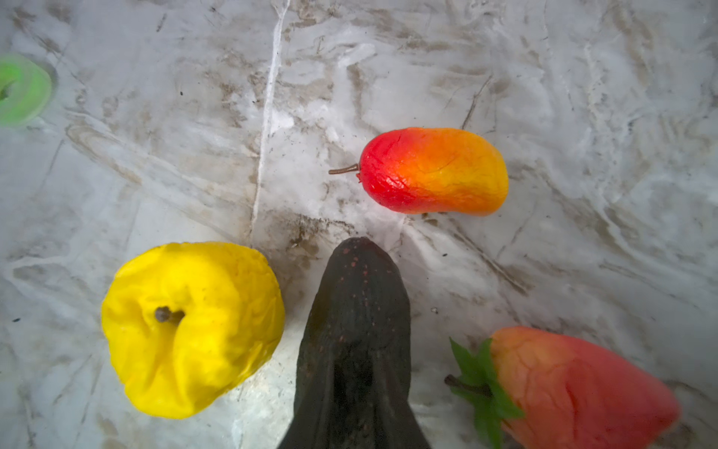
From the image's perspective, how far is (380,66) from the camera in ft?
0.60

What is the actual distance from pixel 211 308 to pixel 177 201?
111 mm

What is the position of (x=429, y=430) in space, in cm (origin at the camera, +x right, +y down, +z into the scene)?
(4.1, 10.6, 13.6)

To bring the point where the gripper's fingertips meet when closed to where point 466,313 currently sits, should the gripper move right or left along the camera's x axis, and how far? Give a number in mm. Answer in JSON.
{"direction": "right", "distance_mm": 67}

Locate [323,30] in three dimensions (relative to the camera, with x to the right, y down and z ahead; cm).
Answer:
(-2.2, -13.4, 19.1)

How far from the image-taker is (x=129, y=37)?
0.20m

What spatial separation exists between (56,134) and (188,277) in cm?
19.7

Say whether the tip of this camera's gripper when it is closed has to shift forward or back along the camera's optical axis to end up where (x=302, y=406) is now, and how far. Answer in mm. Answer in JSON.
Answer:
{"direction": "back", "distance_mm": 26}

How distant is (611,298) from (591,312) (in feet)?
0.05

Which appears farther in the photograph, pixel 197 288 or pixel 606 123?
pixel 606 123

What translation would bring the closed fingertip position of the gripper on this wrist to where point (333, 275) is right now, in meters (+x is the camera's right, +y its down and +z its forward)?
(-0.008, -0.026, 0.021)

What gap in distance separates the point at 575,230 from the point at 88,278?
0.31 m

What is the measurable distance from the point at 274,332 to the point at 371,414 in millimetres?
56

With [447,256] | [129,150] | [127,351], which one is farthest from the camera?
[129,150]

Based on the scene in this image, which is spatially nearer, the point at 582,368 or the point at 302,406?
the point at 302,406

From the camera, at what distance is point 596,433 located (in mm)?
93

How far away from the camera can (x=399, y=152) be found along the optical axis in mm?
130

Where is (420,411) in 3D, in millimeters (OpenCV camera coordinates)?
(37, 98, 138)

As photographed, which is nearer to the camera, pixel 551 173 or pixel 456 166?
pixel 456 166

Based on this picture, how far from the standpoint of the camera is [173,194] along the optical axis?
17.0cm

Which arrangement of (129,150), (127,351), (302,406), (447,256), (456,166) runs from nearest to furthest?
(302,406)
(127,351)
(456,166)
(447,256)
(129,150)

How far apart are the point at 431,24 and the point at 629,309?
0.699ft

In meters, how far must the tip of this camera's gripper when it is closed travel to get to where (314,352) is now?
0.01

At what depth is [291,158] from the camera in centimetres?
17.1

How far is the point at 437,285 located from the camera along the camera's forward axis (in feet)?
0.49

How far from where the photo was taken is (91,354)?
151 mm

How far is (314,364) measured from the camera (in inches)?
3.83
